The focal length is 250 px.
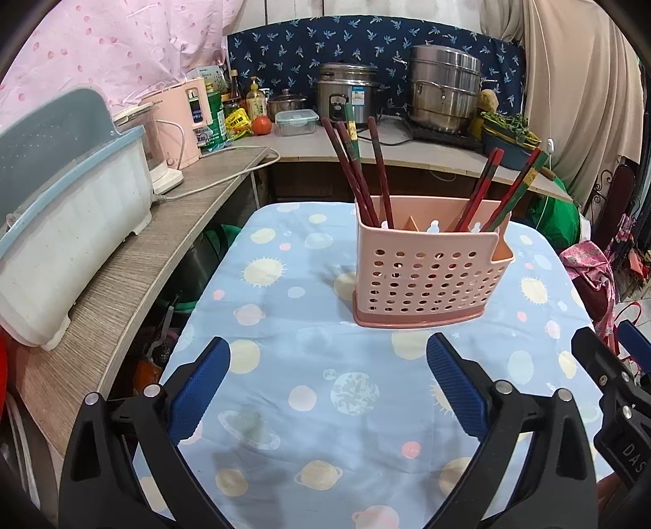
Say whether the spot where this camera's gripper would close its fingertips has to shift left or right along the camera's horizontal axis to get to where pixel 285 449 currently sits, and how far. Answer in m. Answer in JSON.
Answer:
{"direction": "left", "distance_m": 0.041}

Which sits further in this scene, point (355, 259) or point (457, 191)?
point (457, 191)

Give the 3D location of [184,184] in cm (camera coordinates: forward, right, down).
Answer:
(49.5, -32.9, -18.6)

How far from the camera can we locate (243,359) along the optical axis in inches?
10.69

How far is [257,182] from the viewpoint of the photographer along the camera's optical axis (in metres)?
0.766

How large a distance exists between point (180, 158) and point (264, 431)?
596 mm

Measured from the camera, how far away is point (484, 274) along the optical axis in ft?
0.777

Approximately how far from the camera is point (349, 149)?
0.700ft

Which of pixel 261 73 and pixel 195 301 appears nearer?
pixel 195 301

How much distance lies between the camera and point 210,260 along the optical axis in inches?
24.58

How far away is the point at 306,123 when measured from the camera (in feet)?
2.503

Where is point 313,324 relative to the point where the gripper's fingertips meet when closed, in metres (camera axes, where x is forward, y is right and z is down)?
(0.175, -0.016, 0.041)

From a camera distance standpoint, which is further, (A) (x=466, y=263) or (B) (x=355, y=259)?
(B) (x=355, y=259)

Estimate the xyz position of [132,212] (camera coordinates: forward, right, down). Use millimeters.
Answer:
(316, -322, -86)

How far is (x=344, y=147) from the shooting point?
215 mm

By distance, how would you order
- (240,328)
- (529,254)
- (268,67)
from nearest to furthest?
(240,328) < (529,254) < (268,67)

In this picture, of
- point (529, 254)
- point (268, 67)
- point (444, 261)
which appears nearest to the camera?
point (444, 261)

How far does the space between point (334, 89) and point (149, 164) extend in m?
0.655

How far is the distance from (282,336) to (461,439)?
0.243 m

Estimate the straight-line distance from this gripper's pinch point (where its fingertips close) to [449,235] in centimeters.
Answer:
13.9

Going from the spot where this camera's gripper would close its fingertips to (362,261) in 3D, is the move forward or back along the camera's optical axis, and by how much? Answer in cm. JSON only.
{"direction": "forward", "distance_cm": 10.7}

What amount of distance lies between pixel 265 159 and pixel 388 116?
2.461 ft

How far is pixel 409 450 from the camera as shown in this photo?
0.616 feet

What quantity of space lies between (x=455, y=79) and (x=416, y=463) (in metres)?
0.948

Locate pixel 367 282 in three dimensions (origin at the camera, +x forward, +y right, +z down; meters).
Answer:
(0.255, 0.042, 0.019)

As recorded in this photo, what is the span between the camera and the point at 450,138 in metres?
0.717

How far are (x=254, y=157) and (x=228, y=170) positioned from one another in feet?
0.294
